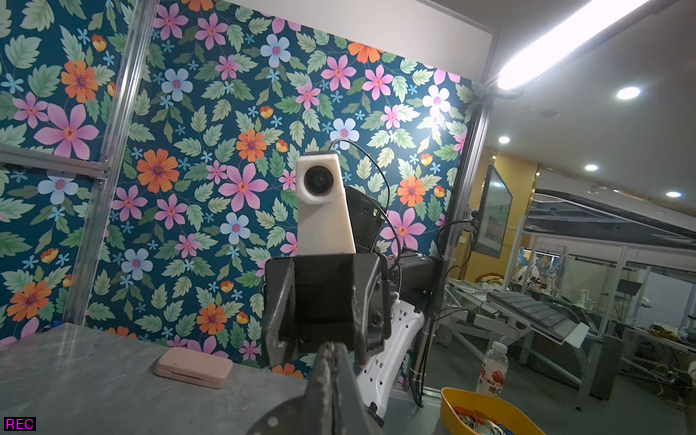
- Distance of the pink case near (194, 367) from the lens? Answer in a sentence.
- It's about 58.4 centimeters away.
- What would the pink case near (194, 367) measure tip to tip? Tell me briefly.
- Around 16.6 centimeters long.
